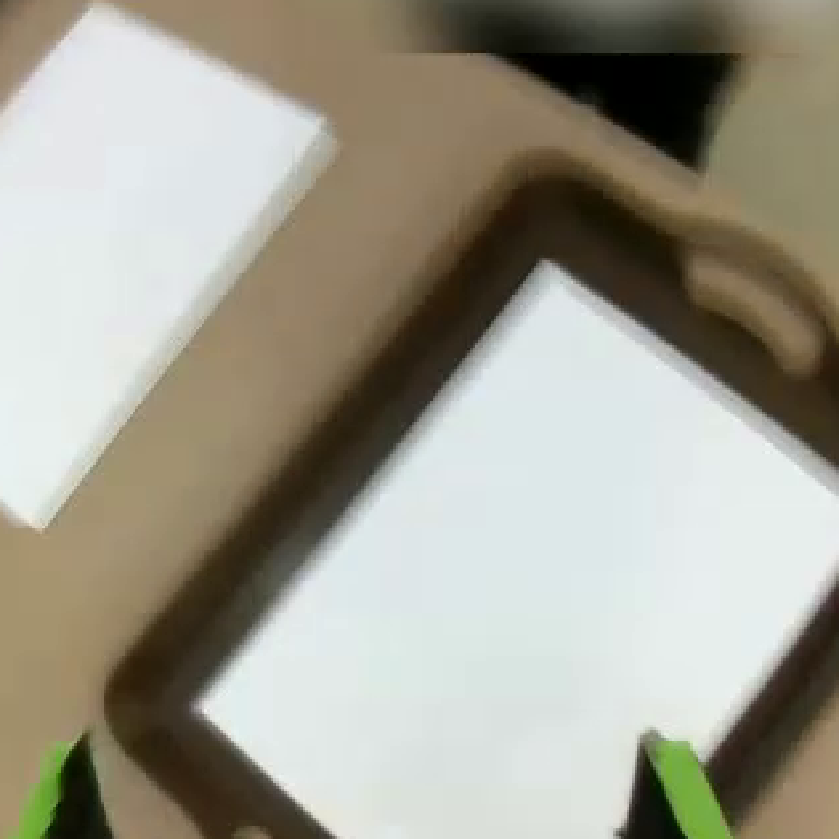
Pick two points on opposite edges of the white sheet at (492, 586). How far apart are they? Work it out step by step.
Physical span ≈ 21.6 cm
Edges: (370, 490), (705, 752)
Span in pixels = √((705 - 370)² + (752 - 490)²) = 425 px
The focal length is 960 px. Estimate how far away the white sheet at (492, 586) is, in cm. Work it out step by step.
Depth = focal length × physical span / span in pixels = 960 × 21.6 / 425 = 48.8 cm
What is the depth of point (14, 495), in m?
0.537
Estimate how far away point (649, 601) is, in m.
0.460
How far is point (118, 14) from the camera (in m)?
0.603
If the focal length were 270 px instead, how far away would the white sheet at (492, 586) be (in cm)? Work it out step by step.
Depth = focal length × physical span / span in pixels = 270 × 21.6 / 425 = 13.7 cm
